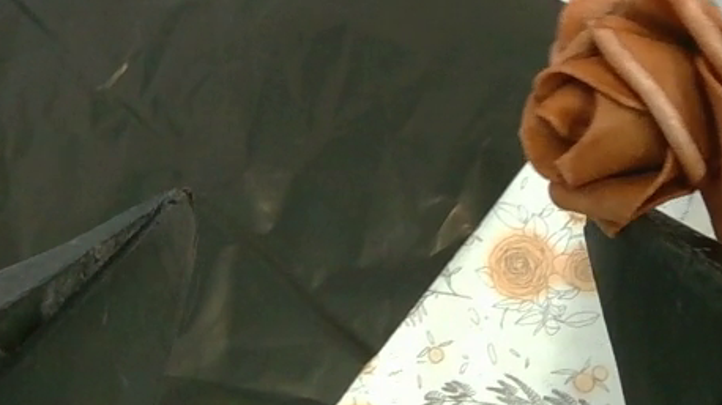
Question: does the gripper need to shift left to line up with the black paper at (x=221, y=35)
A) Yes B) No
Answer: A

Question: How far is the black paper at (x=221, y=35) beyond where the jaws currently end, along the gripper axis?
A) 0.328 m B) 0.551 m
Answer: A

